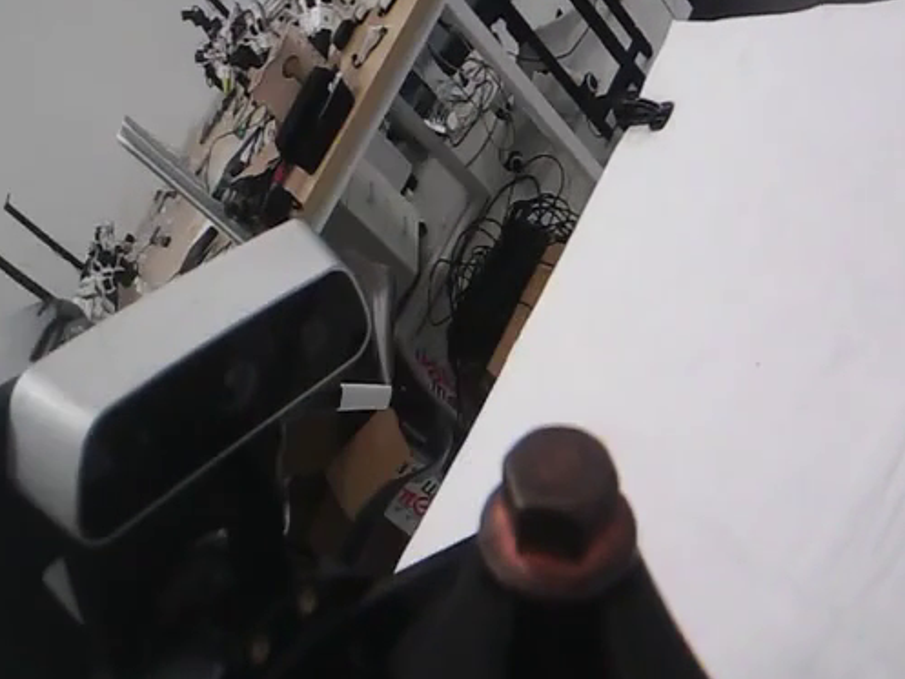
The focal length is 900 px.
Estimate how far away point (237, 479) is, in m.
0.193
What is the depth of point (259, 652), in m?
0.173
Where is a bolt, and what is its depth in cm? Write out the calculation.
Location: (561, 485)
Edge pixels: (561, 428), (561, 557)
Size in the image = 557 - 428 = 129 px
True size ~ 1.4 cm
Distance from the camera = focal length * true size / size in the image = 900 * 1.4 / 129 = 9.8 cm
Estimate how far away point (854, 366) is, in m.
0.418
